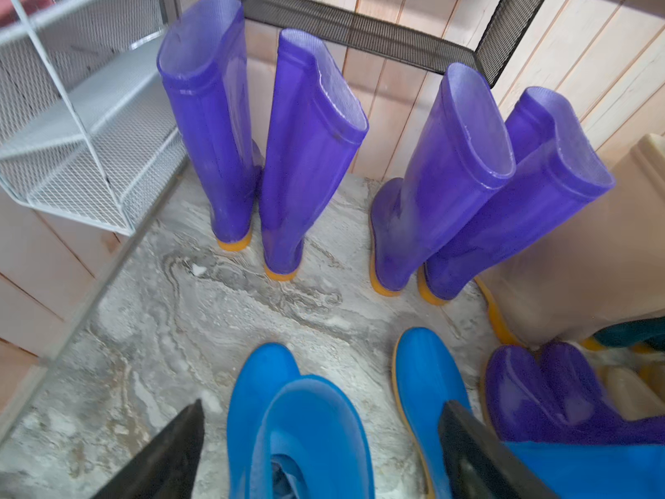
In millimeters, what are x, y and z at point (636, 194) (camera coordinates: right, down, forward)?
(310, -52, 298)

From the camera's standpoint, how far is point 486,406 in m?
0.371

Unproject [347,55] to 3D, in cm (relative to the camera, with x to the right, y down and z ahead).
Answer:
(2.4, -30.3, 47.3)

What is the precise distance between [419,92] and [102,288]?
580 mm

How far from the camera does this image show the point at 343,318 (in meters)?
0.420

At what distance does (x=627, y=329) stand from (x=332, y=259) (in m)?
0.442

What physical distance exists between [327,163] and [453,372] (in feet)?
0.939

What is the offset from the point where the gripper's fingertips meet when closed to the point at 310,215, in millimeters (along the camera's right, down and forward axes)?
(-22, -87, 220)

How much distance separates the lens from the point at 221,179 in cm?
31.9

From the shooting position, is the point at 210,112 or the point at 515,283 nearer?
the point at 210,112

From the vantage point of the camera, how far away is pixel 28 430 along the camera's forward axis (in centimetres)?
27.6

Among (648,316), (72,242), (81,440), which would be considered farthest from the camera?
(72,242)

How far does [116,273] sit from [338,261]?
0.332 m

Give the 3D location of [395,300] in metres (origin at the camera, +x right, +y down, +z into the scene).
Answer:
(0.102, 0.079, 0.455)

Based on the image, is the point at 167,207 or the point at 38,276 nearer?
the point at 38,276

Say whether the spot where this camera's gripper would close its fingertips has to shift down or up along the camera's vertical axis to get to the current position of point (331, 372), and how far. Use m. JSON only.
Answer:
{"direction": "down", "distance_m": 0.103}

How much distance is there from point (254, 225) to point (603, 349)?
1.987ft

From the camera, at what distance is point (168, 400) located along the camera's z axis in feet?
1.044

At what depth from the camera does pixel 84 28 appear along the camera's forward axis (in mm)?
301

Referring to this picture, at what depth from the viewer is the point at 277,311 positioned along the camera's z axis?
405 mm

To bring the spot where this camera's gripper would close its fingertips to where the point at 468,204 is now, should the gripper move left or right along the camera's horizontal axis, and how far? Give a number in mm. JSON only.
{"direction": "right", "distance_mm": 126}

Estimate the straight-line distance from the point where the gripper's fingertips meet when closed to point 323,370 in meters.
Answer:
0.296

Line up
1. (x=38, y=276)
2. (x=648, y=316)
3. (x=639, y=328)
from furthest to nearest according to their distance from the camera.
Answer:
(x=639, y=328) > (x=38, y=276) > (x=648, y=316)

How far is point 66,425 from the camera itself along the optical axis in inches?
11.24

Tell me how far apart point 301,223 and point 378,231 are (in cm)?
19.4

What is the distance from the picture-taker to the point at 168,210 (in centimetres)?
46.7

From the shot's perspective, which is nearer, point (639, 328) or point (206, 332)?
point (206, 332)
